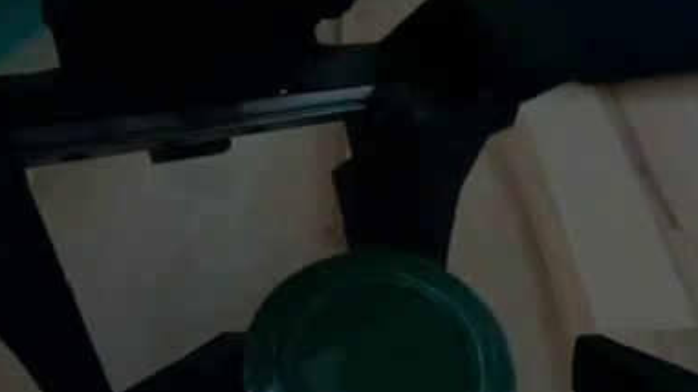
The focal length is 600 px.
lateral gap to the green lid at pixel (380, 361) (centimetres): left 0.8
